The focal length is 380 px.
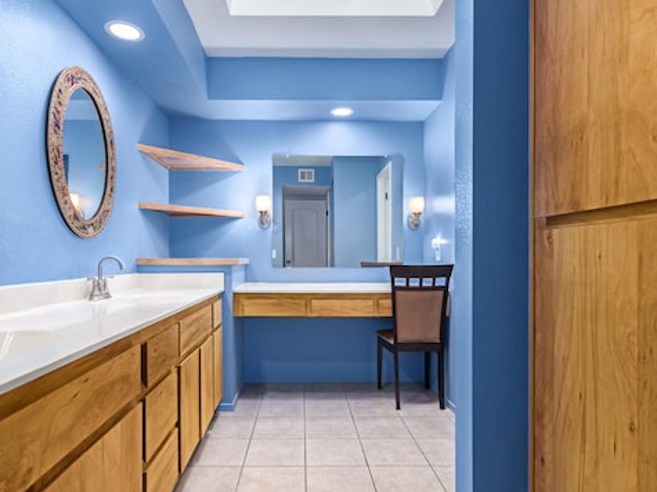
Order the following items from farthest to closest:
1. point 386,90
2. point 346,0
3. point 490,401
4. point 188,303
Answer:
point 386,90
point 346,0
point 188,303
point 490,401

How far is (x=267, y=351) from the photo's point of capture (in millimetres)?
3276

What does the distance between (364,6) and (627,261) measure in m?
2.46

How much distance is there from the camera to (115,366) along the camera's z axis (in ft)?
3.39

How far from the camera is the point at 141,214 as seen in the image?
2.67 meters

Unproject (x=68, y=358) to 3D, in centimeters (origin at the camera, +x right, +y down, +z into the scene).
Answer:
(-57, 25, 79)

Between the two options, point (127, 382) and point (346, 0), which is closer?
point (127, 382)

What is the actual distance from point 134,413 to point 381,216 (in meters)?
2.68

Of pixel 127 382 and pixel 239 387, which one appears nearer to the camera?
pixel 127 382

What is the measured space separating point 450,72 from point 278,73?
127 cm

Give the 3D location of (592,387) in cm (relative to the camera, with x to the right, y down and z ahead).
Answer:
(51, 28, 76)

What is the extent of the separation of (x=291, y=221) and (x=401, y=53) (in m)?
1.58

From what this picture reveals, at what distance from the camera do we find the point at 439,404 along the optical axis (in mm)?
2858

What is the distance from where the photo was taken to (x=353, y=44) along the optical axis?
2.86m

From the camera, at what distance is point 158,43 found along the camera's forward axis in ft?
6.92

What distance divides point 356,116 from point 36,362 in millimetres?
3098

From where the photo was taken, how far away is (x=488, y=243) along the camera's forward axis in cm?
100

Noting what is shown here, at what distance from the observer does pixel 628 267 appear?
688mm

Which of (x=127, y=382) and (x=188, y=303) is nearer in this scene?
(x=127, y=382)

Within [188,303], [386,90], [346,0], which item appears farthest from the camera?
[386,90]

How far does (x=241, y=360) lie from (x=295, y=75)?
231 centimetres

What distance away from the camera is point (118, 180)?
2.30 metres

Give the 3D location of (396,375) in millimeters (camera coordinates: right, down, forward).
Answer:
(476, 934, 2748)
